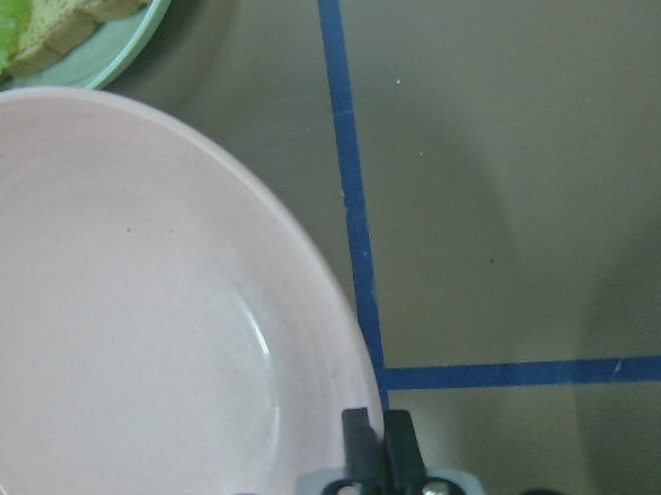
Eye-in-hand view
what is distance of point (364, 404) to the camera
I need it in centimetres. Round it. 15 centimetres
What distance is point (336, 254) from the camera at? I need it in centimetres. Round it. 26 centimetres
What's the straight distance from point (255, 141) over to point (301, 4)? I need it in centimetres. Round it. 7 centimetres
Compute the depth difference, point (263, 63) minus point (46, 346). I need it in centimetres. Round it. 6 centimetres
